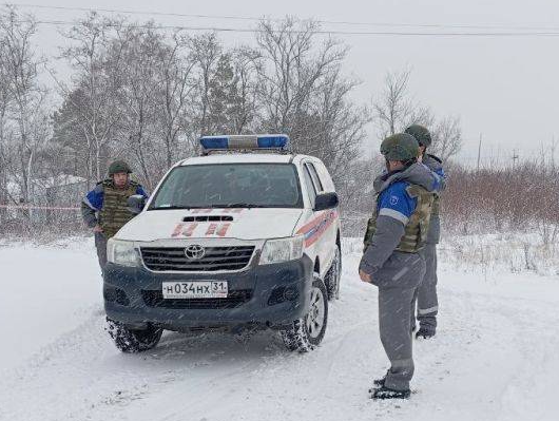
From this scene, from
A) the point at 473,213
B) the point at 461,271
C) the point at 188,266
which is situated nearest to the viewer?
the point at 188,266

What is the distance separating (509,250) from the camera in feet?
47.5

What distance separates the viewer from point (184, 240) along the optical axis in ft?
18.5

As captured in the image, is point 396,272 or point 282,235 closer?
point 396,272

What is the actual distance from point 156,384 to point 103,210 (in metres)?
3.17

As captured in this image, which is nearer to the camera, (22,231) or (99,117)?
(22,231)

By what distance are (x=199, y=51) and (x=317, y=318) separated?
1412 inches

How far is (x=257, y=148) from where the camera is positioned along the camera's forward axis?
8.03m

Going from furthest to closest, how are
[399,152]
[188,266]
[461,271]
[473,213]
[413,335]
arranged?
[473,213], [461,271], [413,335], [188,266], [399,152]

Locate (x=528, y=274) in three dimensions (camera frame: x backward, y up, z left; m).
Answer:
(-11.08, -1.08, -4.21)

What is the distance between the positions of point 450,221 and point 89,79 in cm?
2277

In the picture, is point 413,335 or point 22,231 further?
point 22,231

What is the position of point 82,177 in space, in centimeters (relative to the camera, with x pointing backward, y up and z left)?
(-4275, 206, 1259)

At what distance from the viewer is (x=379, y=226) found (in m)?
4.61

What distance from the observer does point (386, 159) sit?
4.75 meters

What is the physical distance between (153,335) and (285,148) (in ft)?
9.58

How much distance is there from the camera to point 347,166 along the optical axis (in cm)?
3789

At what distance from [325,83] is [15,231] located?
70.4 feet

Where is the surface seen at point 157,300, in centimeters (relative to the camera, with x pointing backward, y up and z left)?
(-561, -77, 104)

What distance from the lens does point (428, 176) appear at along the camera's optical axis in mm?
4645

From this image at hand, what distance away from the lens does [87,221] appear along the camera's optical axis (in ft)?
25.9

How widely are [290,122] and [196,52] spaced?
7402mm

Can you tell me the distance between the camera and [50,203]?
40.4m
